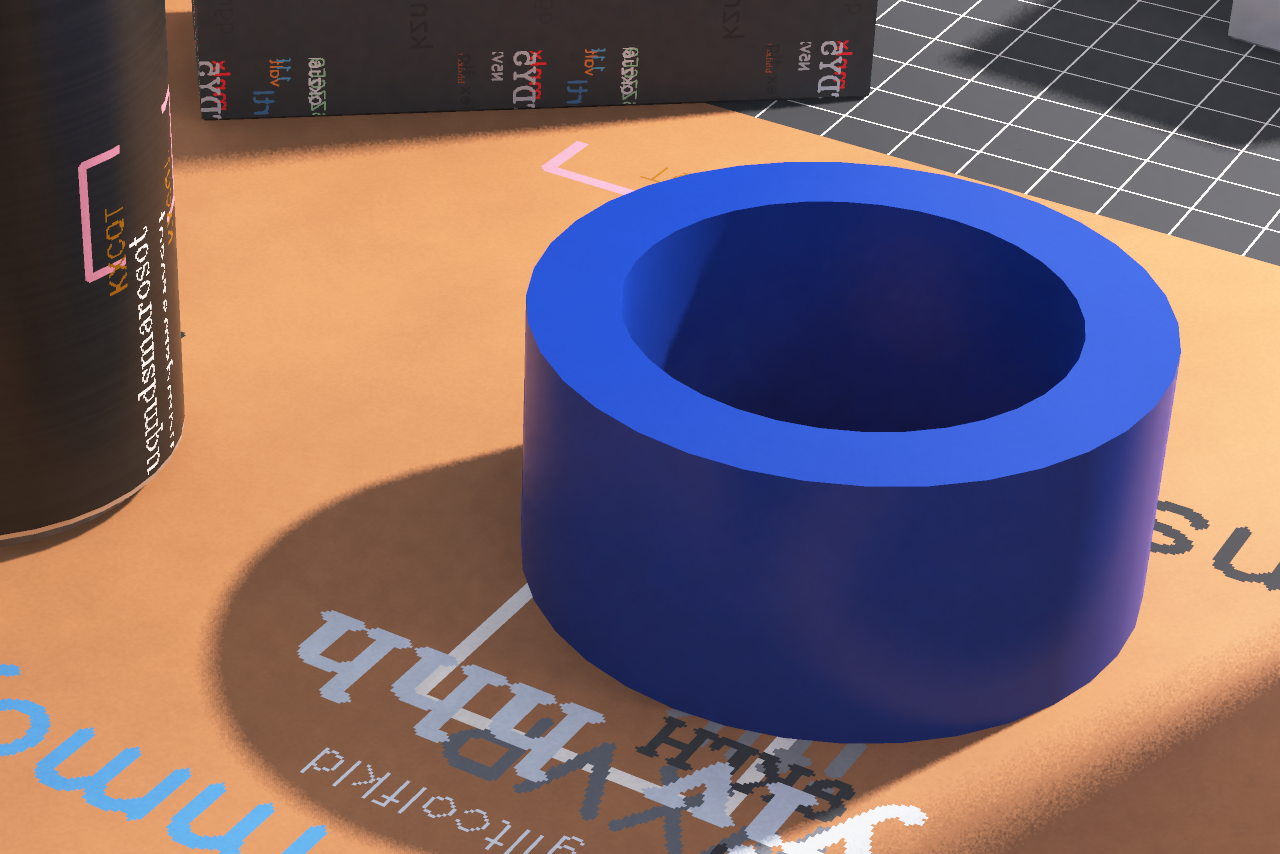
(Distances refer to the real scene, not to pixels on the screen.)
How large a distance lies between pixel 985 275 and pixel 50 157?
16.0cm

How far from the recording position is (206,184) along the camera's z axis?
621 mm

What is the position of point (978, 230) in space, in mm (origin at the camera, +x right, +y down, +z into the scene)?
(58, -34, 515)

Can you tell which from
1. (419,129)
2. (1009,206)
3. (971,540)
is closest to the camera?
(971,540)

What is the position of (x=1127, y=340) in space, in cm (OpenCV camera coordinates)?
(7.9, -1.4, 48.4)

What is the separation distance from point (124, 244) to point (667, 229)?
9.1 cm

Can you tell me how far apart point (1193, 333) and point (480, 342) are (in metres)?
0.139

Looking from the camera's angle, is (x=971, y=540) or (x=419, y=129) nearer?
(x=971, y=540)

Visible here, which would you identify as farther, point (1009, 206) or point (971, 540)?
point (1009, 206)

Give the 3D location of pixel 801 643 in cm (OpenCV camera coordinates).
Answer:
(2.5, 3.3, 46.0)

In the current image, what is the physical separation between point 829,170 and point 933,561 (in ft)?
0.340

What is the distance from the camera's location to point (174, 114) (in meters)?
0.648

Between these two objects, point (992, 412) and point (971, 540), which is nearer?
point (971, 540)

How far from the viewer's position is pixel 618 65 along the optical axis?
65.4 cm

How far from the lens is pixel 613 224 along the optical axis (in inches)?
20.10

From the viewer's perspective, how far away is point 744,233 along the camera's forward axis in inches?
20.48

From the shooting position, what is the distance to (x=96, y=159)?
477 millimetres

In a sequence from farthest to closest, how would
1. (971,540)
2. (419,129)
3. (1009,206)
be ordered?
1. (419,129)
2. (1009,206)
3. (971,540)

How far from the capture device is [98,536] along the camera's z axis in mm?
510

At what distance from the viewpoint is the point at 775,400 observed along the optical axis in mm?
541

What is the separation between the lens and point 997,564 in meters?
0.456

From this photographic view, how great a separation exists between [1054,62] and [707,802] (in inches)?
11.28

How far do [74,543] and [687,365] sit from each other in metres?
0.110
